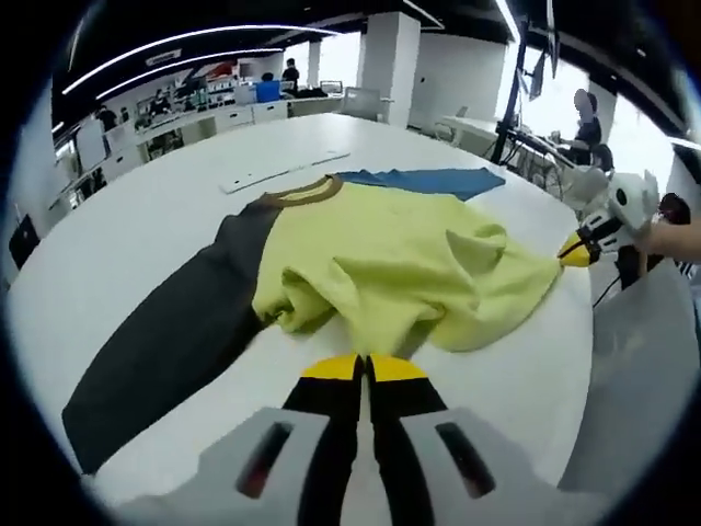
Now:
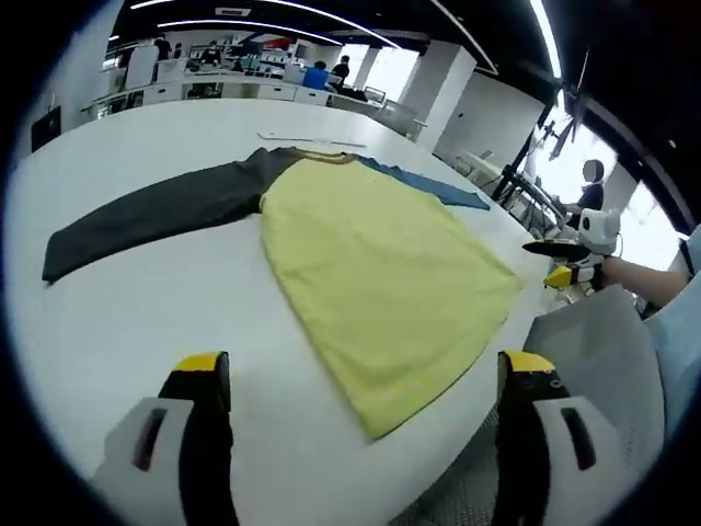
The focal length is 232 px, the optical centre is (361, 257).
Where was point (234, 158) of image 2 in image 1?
[202, 243]
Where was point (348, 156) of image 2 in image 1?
[335, 178]
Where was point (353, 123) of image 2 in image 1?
[322, 128]
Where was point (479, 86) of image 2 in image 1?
[431, 45]
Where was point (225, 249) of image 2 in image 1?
[242, 411]
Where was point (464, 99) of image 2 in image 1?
[421, 62]
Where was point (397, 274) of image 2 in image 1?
[460, 353]
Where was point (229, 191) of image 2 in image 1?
[209, 307]
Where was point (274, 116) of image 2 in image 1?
[235, 153]
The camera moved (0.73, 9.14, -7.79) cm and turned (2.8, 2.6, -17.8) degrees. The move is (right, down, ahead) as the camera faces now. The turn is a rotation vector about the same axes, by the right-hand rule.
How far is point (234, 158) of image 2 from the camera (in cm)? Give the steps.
In image 1: (202, 243)
Lens distortion: too large to triangulate
Depth ≈ 31.8 cm
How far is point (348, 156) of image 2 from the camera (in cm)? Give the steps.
In image 1: (335, 178)
Lens distortion: too large to triangulate
Depth ≈ 46.3 cm
